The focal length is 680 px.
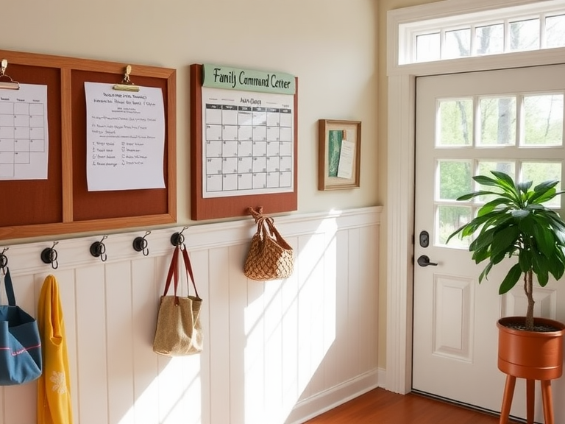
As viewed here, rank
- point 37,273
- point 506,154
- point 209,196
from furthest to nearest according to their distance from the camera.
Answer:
point 506,154
point 209,196
point 37,273

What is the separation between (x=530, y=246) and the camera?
306 cm

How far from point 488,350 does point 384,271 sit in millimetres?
700

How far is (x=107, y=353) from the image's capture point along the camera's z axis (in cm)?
255

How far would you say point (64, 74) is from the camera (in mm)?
2338

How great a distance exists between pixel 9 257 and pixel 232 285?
1.08 m

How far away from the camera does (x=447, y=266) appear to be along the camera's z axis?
3.74 metres

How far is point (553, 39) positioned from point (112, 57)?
2.11 meters

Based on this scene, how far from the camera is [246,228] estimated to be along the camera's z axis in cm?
308

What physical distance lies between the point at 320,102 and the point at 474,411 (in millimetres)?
1826

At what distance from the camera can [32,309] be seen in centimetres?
231

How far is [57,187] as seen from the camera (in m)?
2.36

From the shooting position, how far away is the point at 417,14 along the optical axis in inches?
144

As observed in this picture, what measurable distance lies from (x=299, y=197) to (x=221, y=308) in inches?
28.5

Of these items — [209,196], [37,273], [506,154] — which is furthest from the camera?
[506,154]

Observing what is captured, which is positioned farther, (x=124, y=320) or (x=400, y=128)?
(x=400, y=128)

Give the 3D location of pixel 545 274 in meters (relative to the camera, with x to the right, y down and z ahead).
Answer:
(1.14, 0.27, 3.02)

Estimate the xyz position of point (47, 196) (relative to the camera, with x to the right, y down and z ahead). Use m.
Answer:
(-0.82, -0.05, 2.33)

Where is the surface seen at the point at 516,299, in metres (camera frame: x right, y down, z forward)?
(1.19, 0.44, 3.53)

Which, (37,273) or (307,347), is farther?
(307,347)

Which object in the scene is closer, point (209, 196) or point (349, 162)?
point (209, 196)

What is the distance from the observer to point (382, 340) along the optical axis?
13.1ft

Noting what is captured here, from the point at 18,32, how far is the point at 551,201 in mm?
2515
